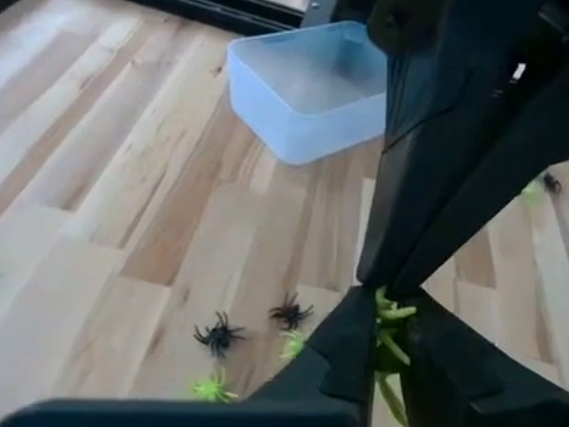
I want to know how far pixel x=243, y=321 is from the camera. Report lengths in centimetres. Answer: about 34.0 cm
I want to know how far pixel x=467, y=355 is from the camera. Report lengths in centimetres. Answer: about 6.8 cm
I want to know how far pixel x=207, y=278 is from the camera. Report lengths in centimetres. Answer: about 36.0 cm
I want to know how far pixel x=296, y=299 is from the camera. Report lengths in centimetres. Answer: about 36.0 cm
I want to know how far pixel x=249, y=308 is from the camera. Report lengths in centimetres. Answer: about 34.8 cm
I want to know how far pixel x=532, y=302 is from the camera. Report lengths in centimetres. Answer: about 39.4 cm
